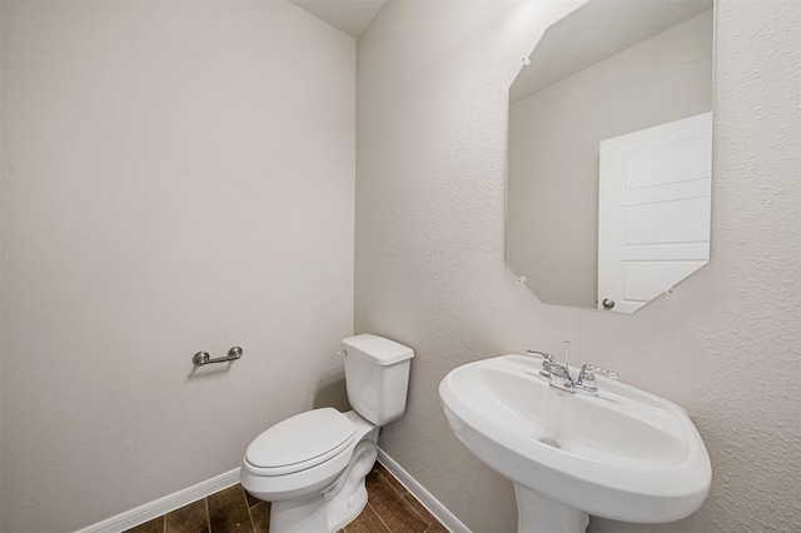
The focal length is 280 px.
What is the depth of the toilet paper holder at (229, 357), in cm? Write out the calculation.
Edges: (192, 360), (243, 352)
Real size ≈ 24.3 cm
Size in the image = √((243 - 192)² + (360 - 352)²) = 52 px
Depth = focal length · real size / size in the image = 280 · 24.3 / 52 = 130.8 cm
